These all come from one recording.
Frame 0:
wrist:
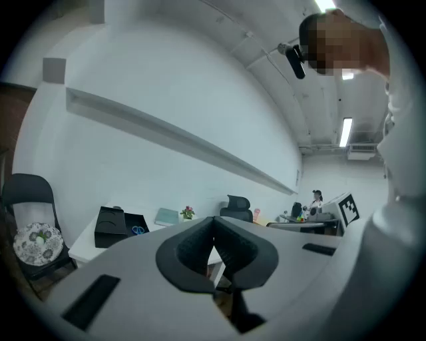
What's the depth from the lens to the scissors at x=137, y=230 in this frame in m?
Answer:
0.42 m.
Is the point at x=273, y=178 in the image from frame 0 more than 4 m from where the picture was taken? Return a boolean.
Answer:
False
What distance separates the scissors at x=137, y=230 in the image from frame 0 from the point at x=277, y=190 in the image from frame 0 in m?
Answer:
2.65 m.
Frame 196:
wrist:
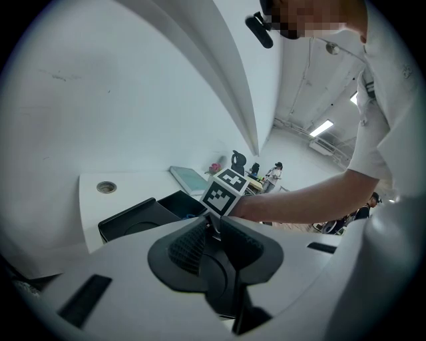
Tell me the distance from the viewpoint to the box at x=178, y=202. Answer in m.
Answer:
0.33 m.
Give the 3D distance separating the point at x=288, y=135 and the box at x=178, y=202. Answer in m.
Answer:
5.05 m.
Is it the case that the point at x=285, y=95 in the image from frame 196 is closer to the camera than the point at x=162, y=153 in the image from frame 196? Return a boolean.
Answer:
False
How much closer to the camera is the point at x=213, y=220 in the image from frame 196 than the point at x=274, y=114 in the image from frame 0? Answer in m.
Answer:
1.52 m.
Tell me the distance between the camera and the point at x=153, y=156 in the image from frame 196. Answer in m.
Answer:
0.44 m.
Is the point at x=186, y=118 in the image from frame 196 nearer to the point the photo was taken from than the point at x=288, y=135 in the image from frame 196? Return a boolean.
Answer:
True
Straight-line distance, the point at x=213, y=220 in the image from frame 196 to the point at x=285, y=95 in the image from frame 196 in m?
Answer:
3.33 m.
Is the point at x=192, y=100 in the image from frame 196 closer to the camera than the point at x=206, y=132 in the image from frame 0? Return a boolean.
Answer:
True
